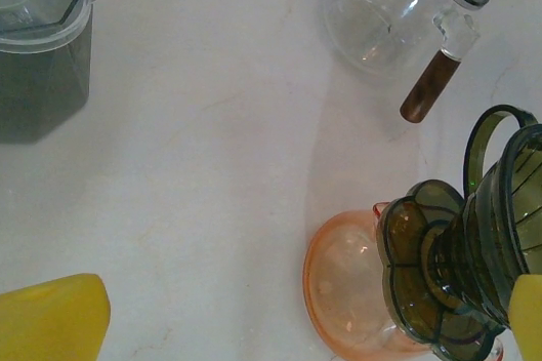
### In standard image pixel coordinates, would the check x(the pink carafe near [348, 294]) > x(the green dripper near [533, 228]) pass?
no

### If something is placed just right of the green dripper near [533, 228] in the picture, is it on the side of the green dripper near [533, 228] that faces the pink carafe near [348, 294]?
no

